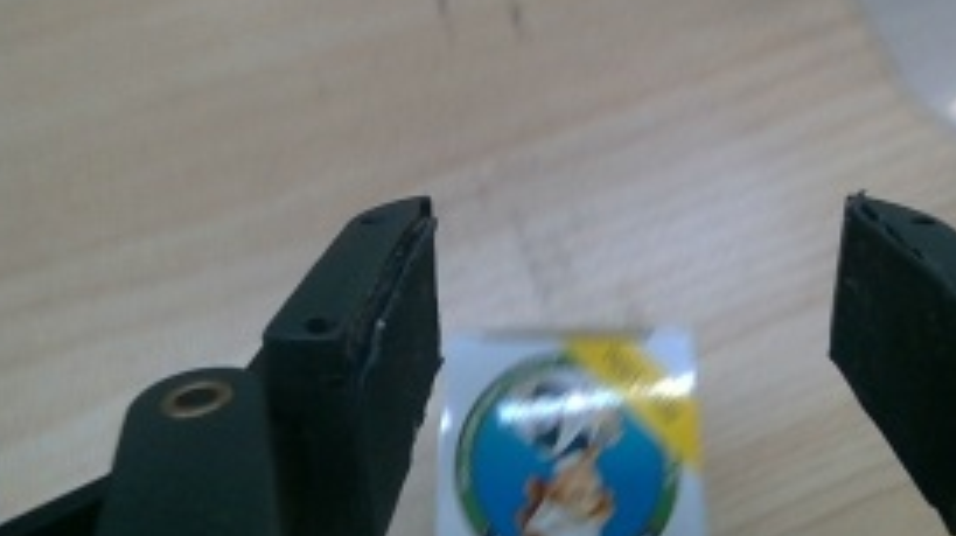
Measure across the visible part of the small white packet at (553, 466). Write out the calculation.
Actual size ~ 4.4 cm
Edge pixels: (440, 469), (699, 464)
Apparent size = sqrt((699 - 440)**2 + (469 - 464)**2) = 259 px
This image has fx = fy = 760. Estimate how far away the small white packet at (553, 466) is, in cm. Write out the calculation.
Depth = focal length * actual size / apparent size = 760 * 4.4 / 259 = 12.9 cm
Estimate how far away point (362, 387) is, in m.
0.072
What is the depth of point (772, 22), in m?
0.232
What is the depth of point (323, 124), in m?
0.218
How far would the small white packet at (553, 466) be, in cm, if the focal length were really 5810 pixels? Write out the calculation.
Depth = focal length * actual size / apparent size = 5810 * 4.4 / 259 = 98.7 cm
